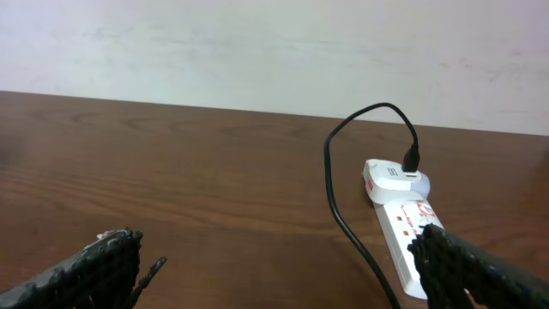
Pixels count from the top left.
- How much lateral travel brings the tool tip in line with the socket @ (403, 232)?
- right 0.140 m
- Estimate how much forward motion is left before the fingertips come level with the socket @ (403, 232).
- 0.165 m
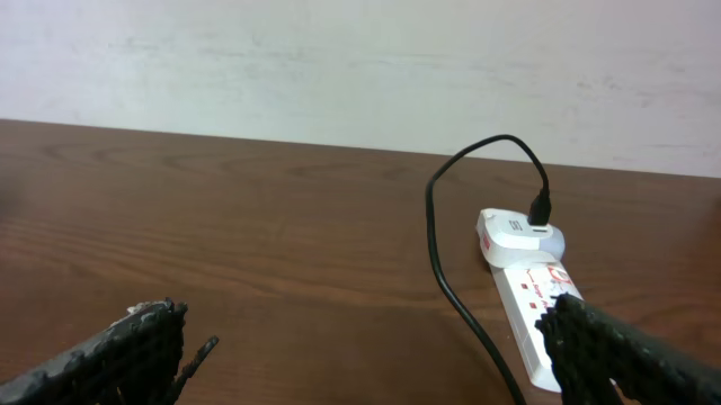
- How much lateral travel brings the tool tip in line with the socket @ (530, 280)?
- right 0.150 m
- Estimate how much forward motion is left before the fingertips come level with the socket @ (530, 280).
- 0.189 m
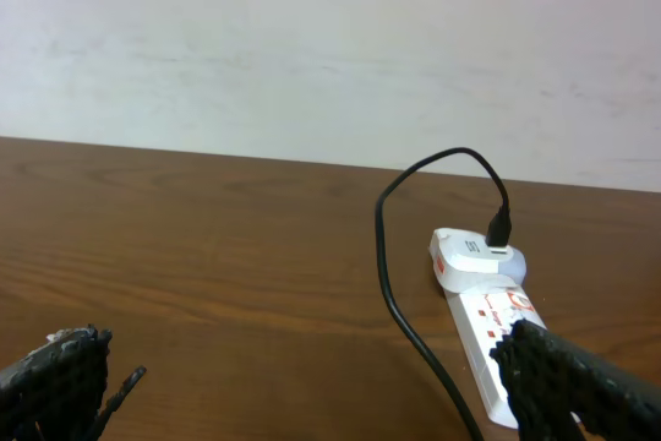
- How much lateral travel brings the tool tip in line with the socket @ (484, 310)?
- right 0.149 m
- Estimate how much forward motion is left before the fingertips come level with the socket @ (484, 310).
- 0.186 m
